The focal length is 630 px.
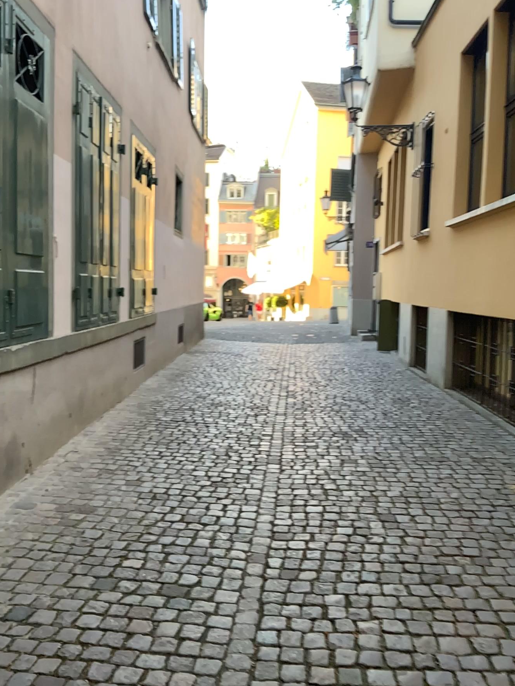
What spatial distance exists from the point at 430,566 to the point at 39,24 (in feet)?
13.5

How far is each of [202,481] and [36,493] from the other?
3.36ft

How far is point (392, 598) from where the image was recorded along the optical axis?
265 centimetres

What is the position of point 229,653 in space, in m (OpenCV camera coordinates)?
(-0.10, 1.11, 2.28)

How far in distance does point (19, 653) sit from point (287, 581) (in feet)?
3.73

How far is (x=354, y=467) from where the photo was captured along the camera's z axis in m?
4.42

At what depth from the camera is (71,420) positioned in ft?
16.2

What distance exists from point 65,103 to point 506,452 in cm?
426

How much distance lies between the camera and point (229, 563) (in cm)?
300

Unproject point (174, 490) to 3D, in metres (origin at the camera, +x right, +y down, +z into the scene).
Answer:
(-0.52, 0.92, 3.94)

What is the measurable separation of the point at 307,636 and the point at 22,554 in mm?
1465

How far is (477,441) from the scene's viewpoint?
4.97m

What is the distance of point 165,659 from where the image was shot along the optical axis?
7.32ft

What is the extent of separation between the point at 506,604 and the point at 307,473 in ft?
6.12

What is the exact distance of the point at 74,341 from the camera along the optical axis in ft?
16.3

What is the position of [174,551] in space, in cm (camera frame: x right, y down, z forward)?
(-41, 102, 310)

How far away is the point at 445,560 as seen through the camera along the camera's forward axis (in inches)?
118

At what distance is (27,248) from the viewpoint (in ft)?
13.2
